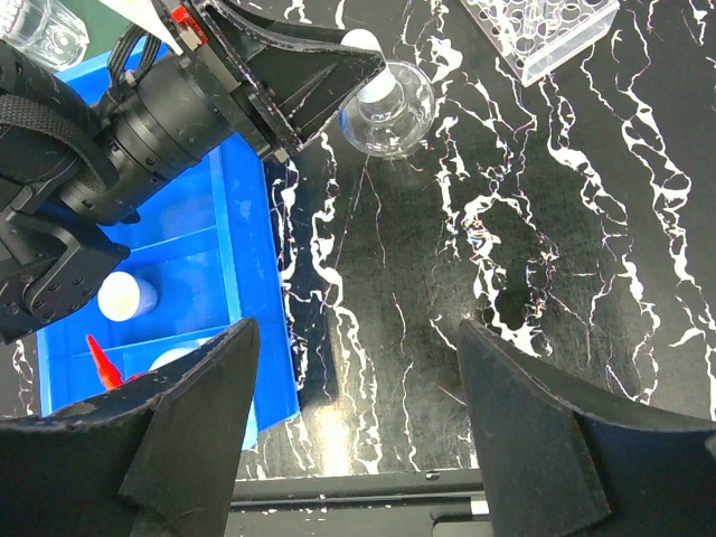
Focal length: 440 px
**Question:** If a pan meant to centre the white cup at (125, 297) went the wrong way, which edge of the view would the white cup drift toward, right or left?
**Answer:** Left

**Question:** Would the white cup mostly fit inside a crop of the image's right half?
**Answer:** No

